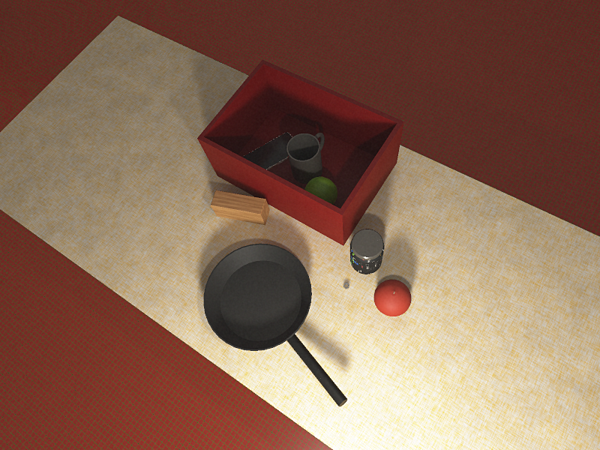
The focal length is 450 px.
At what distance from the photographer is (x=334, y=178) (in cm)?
112.4

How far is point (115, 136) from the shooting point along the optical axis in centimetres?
125.3

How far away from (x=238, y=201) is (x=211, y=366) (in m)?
0.973

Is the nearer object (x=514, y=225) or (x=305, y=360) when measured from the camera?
(x=305, y=360)

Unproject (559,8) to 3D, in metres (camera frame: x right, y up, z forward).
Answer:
(1.353, 1.126, 2.334)

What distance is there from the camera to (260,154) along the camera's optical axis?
1.165 m

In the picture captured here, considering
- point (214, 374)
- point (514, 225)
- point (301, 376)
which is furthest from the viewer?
point (214, 374)

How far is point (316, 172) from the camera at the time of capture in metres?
1.094

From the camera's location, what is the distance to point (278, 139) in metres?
1.178

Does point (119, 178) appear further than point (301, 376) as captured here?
Yes

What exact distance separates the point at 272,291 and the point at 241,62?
1.745m

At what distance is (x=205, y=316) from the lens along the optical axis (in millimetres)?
1017

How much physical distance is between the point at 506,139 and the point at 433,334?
4.694 ft

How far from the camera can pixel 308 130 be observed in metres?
1.190

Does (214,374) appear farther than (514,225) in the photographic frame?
Yes

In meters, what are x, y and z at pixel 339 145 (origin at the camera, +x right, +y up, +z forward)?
(0.102, 0.207, 1.162)

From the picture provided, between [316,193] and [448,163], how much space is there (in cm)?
120.9

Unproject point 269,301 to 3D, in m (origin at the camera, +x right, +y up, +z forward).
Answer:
(-0.069, -0.173, 1.012)

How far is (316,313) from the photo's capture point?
39.16 inches

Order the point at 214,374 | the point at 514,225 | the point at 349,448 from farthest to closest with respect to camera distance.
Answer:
the point at 214,374 > the point at 514,225 > the point at 349,448

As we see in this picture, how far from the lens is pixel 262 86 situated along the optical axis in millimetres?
1126

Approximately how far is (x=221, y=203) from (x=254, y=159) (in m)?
0.171

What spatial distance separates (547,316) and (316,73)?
174.9 cm
